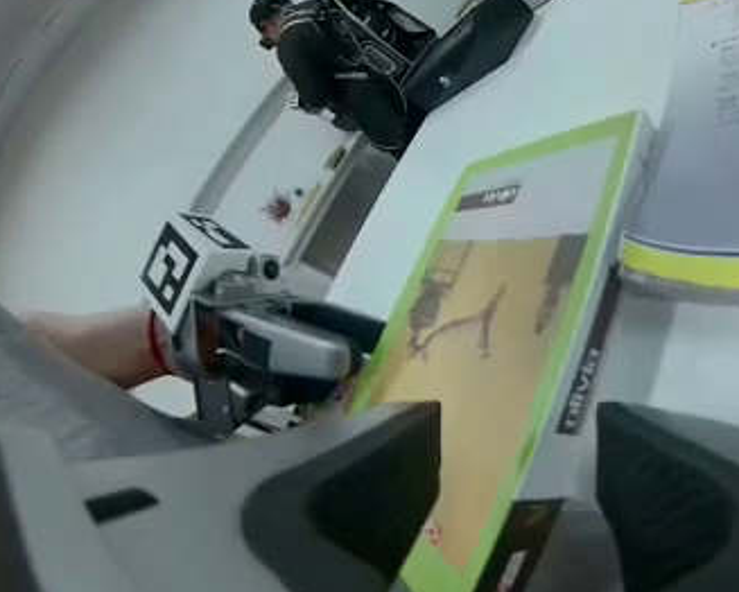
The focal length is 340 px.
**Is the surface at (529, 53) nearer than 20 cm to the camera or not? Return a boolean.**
false

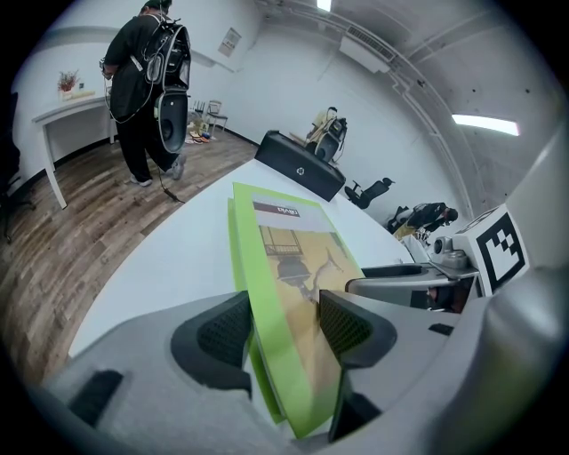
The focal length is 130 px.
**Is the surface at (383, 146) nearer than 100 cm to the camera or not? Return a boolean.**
false

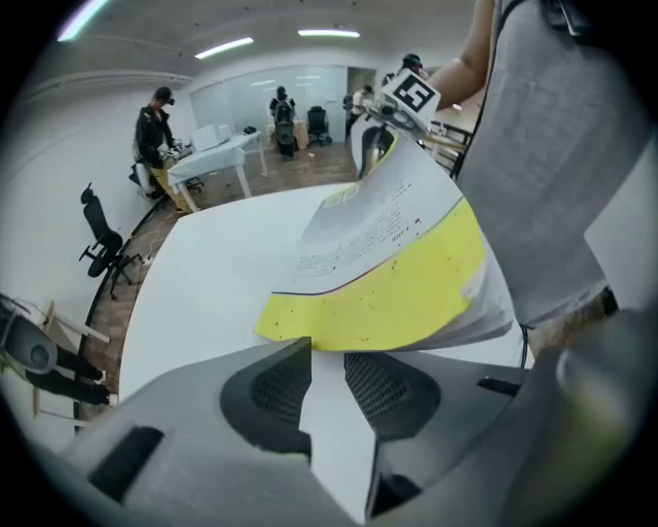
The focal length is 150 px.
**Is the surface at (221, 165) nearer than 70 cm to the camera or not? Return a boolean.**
false

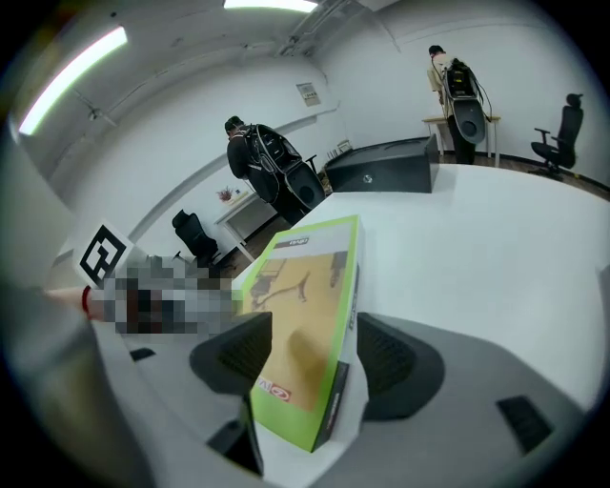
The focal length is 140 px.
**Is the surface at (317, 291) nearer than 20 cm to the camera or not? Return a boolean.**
true

